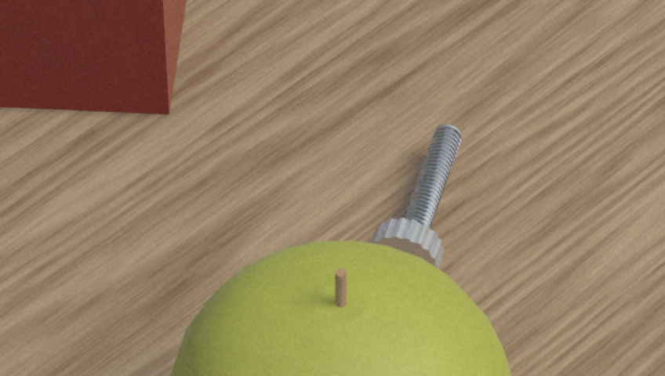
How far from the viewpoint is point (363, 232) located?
75.4 centimetres

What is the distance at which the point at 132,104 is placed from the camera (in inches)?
30.84

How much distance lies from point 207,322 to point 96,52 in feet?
0.481

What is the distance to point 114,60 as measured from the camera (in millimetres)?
772

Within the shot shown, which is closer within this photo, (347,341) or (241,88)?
(347,341)

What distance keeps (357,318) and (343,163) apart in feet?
0.482

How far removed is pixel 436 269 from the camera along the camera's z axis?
659 millimetres

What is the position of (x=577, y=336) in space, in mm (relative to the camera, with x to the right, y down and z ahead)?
(63, 38, 728)

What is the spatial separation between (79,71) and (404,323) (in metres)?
0.179

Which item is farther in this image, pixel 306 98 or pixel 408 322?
pixel 306 98

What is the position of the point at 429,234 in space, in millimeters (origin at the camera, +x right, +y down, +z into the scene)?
(25, 12, 731)

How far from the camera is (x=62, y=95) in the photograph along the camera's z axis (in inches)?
30.81

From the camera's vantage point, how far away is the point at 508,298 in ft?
2.418

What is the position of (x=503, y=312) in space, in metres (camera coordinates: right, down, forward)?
(0.045, 0.032, 0.734)

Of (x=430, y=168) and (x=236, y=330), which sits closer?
(x=236, y=330)

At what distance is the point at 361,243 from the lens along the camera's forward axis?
0.657m

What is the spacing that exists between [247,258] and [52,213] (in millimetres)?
56

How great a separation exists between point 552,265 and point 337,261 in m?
0.115

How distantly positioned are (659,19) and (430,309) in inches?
8.09

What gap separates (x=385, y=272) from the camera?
643mm

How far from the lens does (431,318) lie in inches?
25.03
